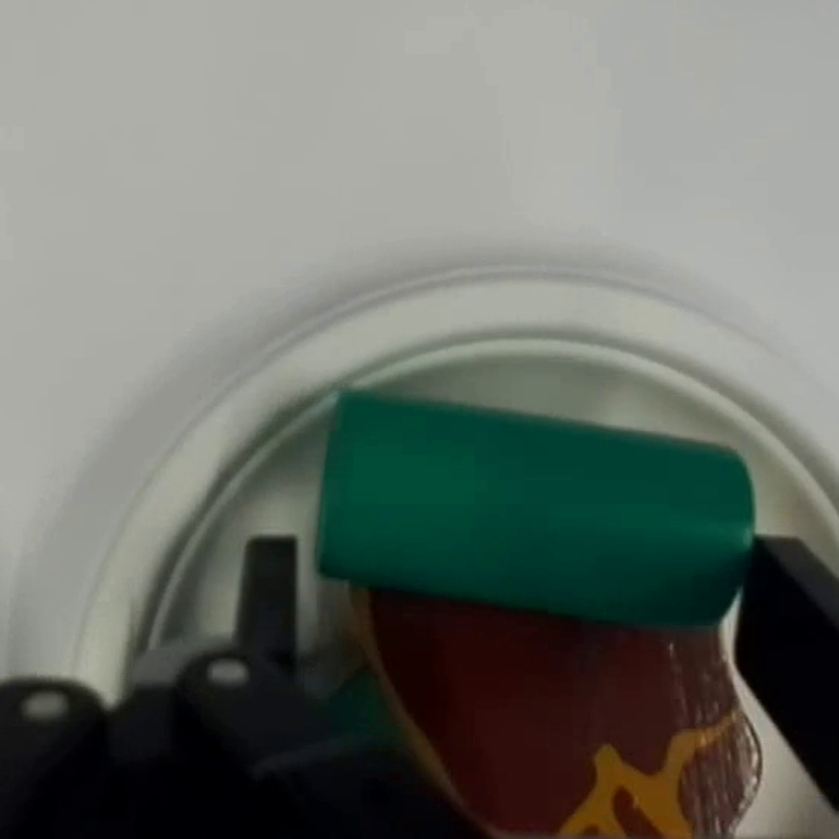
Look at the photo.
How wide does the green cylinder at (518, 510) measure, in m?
0.029 m
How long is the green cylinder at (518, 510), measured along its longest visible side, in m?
0.063 m
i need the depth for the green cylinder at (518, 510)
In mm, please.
165 mm
